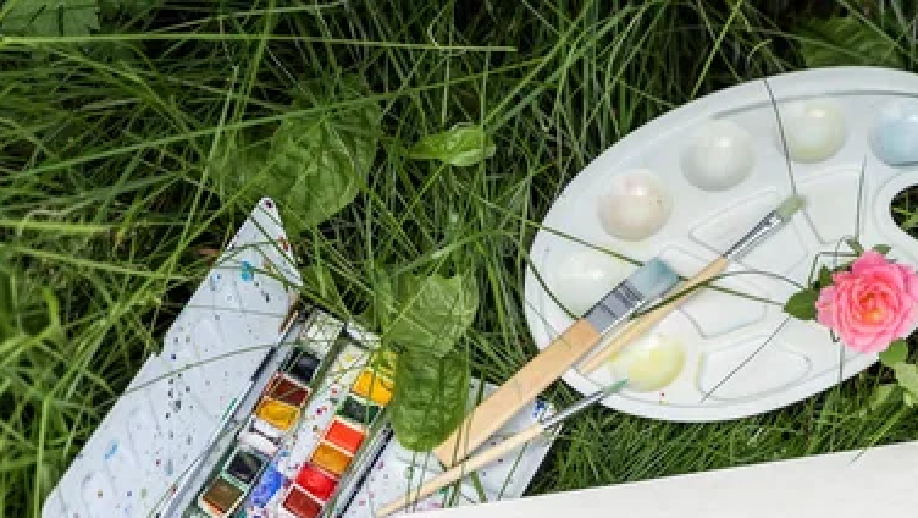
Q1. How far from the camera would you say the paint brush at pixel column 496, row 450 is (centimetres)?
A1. ~96.6 cm.

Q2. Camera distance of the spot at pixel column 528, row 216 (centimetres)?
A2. ~100.9 cm.

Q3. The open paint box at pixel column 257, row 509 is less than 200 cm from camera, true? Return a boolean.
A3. True

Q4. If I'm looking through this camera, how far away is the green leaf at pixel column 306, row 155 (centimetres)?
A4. ~96.5 cm.

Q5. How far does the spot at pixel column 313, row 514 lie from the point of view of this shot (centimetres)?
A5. ~97.9 cm.

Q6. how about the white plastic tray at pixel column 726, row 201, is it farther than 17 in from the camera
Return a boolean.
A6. True

